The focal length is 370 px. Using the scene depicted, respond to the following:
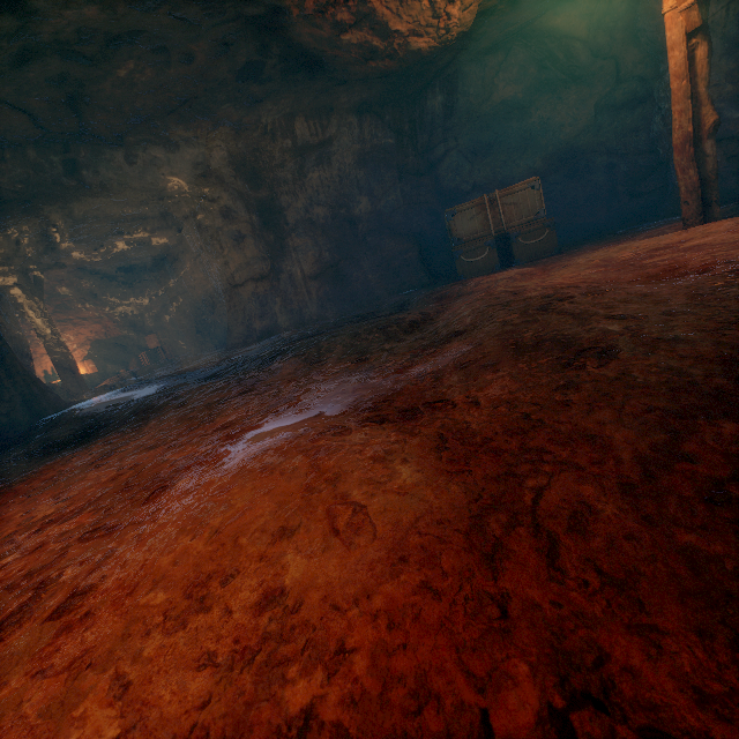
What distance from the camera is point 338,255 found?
11.5 meters

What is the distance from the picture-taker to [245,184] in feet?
33.5

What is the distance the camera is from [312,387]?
3213mm

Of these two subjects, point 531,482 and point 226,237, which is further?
point 226,237

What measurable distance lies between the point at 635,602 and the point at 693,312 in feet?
6.47

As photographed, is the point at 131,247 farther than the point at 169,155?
Yes

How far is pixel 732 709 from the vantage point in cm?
59

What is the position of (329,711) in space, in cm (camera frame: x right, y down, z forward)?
(-8, 69, 74)

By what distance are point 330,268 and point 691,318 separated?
10276mm

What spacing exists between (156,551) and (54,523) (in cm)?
120

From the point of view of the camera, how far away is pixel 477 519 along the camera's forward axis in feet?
3.61

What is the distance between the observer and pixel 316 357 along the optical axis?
439 centimetres

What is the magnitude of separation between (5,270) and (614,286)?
539 inches

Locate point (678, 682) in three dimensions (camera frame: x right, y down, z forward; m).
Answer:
(0.54, 0.55, 0.65)

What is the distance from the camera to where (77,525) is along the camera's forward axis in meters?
1.92

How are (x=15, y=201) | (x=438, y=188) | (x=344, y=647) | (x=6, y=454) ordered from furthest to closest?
(x=438, y=188), (x=15, y=201), (x=6, y=454), (x=344, y=647)

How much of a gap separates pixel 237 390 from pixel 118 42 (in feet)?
19.5

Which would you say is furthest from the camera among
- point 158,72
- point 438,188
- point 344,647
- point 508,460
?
point 438,188

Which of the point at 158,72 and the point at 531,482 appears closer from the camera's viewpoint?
the point at 531,482

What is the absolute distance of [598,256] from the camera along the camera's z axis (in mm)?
5523

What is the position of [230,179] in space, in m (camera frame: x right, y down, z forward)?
(-3.63, -4.95, 9.63)

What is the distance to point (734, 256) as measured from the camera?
2.97m

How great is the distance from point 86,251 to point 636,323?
1581 centimetres
